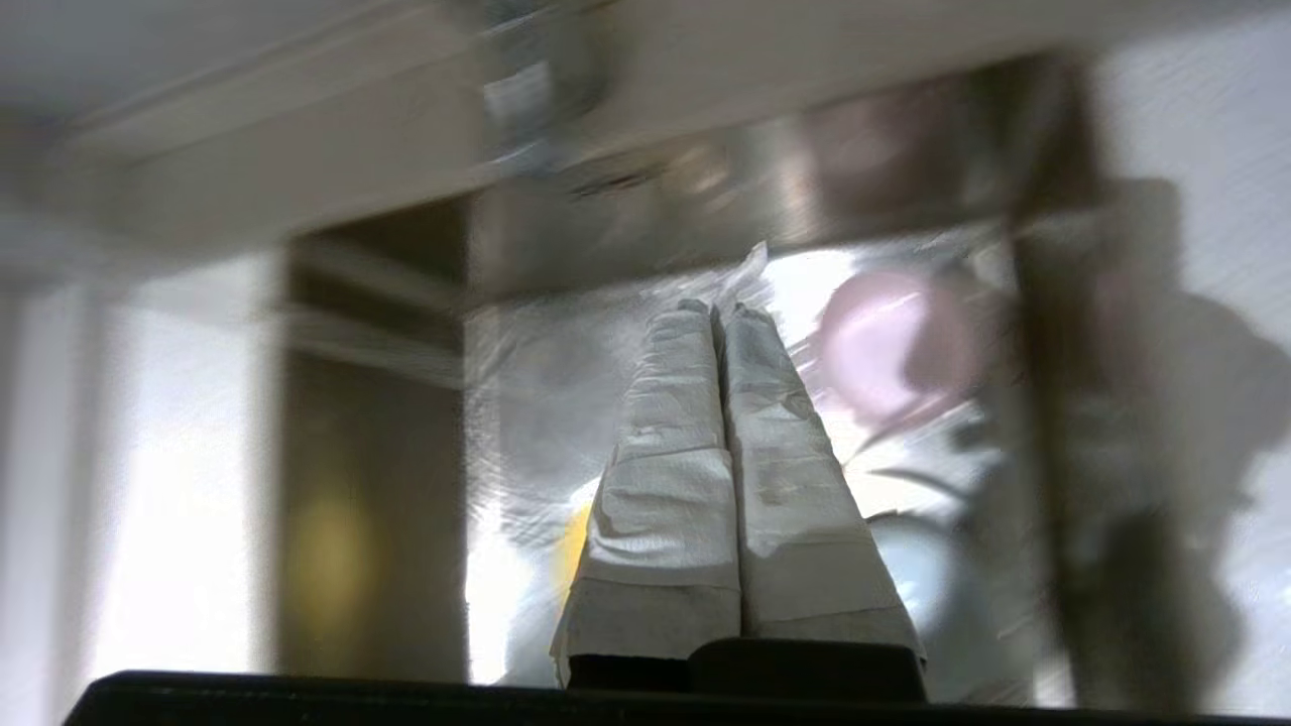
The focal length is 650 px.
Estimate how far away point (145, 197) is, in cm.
49.3
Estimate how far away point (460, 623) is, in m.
0.547
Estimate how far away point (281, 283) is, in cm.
43.7
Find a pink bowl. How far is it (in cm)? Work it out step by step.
Pixel: (899, 344)
Edge pixels: (878, 271), (917, 424)
Span in pixels = sqrt((917 - 878)^2 + (424 - 271)^2) = 158 px
Real span ≈ 11.4 cm
Depth = focal length * real span / span in pixels = 650 * 11.4 / 158 = 46.9 cm
